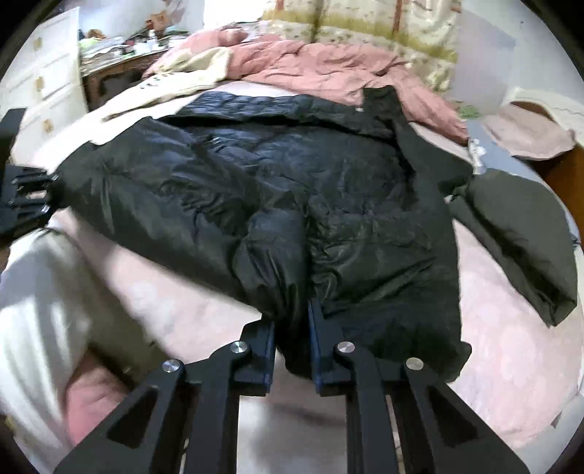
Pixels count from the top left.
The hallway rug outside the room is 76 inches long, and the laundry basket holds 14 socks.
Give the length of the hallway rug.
76 inches
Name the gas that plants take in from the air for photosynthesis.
Carbon dioxide
Tell me if the pink quilt near (321, 69) is farther away than the surface at (260, 371). (Y/N)
Y
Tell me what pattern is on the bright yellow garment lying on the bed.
The garment on the bed is black, not bright yellow, and it looks plain.
depth of the surface at (291, 330)
That's 4 inches.
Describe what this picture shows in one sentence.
A dark gripper holds up part of a black garment spread over a bed with pale pink bedding, with another black gripper at the left edge.
what is distance of the surface at (283, 371) to the camera
It's about 6 inches away.
What is the distance between the camera and the surface at (156, 83)?
Around 21 inches.
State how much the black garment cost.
The photo can't show what the black garment cost, so I can't tell.
